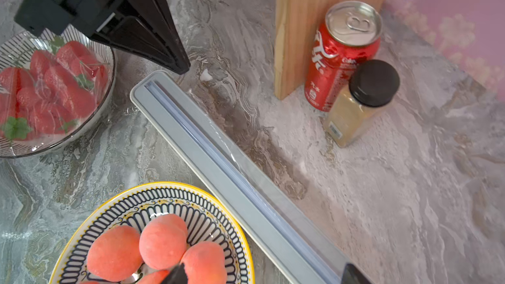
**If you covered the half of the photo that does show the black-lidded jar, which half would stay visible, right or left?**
left

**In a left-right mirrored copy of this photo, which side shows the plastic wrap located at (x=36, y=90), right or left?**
right

